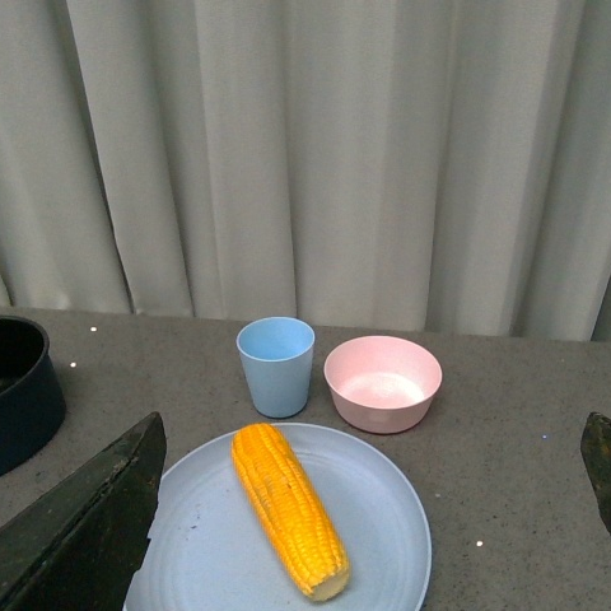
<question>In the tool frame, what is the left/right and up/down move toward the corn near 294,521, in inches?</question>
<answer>left: 1 / down: 9</answer>
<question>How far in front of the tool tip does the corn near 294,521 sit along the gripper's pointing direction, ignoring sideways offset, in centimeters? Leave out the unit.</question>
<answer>16</answer>
